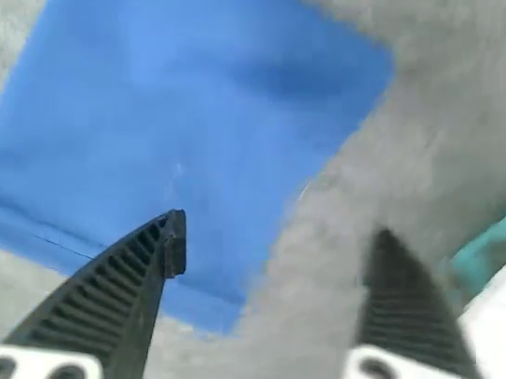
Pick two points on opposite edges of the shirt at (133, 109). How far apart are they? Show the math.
True span ~ 15.7 cm
Opposite edges: (23, 51), (294, 194)
Apparent span = sqrt((294 - 23)**2 + (194 - 51)**2) = 306 px
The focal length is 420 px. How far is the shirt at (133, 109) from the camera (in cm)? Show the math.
Depth = focal length * true span / apparent span = 420 * 15.7 / 306 = 21.5 cm
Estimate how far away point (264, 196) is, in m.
0.223
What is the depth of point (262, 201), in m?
0.224
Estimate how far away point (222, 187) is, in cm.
22.3
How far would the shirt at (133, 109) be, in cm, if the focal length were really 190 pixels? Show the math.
Depth = focal length * true span / apparent span = 190 * 15.7 / 306 = 9.7 cm
